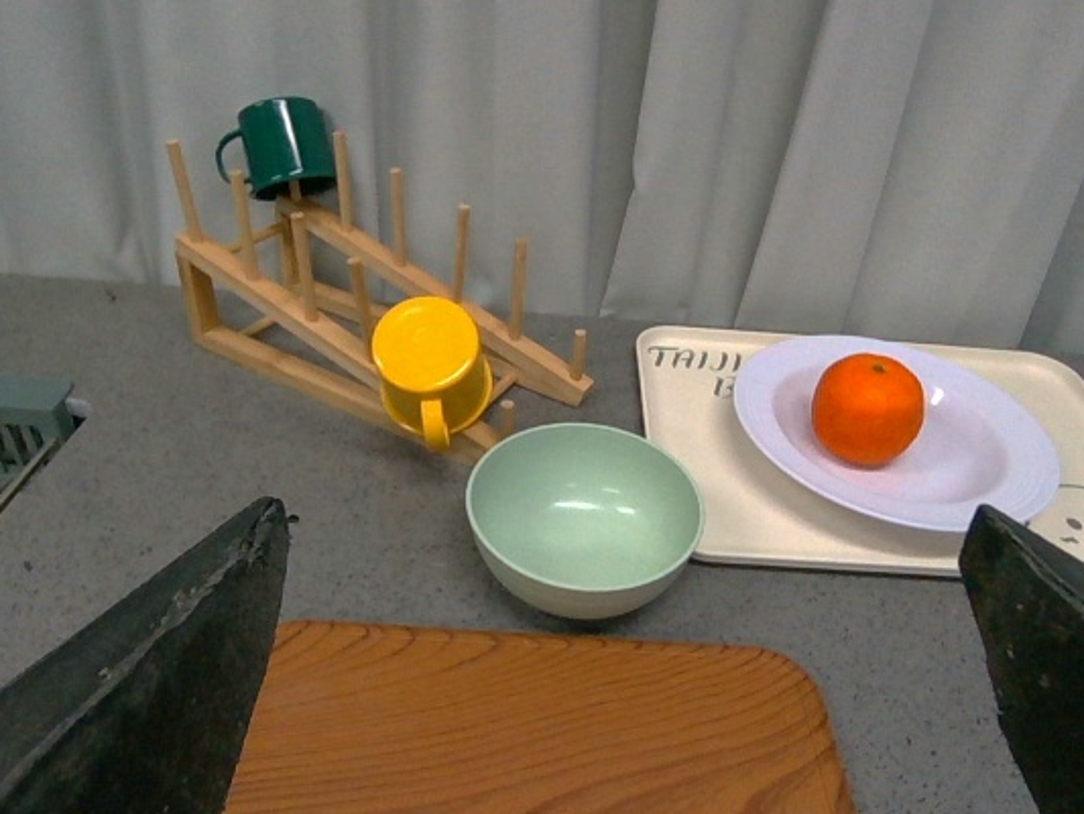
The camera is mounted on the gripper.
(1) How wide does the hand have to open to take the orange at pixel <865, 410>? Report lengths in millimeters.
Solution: 72 millimeters
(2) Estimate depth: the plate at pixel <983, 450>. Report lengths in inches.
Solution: 24.0 inches
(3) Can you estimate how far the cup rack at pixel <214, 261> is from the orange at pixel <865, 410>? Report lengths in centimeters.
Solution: 48.3 centimeters
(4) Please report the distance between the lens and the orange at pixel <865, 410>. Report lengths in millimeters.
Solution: 549 millimeters
